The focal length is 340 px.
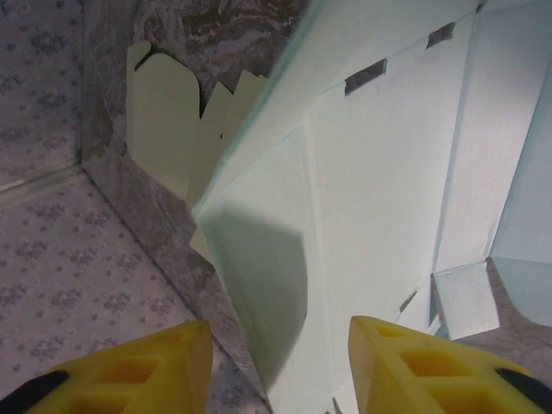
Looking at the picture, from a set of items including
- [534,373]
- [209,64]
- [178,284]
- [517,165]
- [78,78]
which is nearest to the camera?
[517,165]

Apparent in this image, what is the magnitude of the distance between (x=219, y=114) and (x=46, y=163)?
0.526 metres

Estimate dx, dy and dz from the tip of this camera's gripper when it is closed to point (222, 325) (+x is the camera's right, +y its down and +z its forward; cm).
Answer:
(-10.0, 18.1, 52.2)

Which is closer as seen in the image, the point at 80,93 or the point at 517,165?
the point at 517,165

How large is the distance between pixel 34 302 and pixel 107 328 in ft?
0.433

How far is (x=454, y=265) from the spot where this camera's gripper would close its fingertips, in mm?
168

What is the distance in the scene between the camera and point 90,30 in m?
0.454

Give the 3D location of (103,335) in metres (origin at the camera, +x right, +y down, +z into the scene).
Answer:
(-0.324, 0.238, 0.622)

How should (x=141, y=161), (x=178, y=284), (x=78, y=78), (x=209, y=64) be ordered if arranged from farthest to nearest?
(x=178, y=284), (x=78, y=78), (x=141, y=161), (x=209, y=64)

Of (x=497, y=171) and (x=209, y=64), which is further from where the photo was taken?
(x=209, y=64)

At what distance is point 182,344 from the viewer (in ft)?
0.249

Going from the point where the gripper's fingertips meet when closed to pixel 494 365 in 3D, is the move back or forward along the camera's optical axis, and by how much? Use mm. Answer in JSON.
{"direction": "back", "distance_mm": 29}

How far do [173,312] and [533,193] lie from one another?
0.663 meters

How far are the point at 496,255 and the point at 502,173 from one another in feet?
0.188

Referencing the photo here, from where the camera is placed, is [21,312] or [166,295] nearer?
[21,312]

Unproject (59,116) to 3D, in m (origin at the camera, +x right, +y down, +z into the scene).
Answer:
(-0.394, -0.164, 0.603)

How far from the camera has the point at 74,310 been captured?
2.033 ft

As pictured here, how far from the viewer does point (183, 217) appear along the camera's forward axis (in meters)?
0.523

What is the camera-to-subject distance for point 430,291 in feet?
0.734

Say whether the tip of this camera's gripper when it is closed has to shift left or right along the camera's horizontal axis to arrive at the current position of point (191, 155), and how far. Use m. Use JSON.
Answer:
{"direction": "left", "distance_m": 0.105}

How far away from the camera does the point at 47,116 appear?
0.583 metres

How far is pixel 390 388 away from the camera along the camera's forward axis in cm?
6.5

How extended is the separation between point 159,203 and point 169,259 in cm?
12.8

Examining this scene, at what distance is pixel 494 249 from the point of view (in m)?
0.214

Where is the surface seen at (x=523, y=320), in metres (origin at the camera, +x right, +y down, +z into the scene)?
(0.186, 0.085, 0.252)

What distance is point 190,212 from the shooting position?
0.503 meters

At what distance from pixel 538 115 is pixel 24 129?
2.309 feet
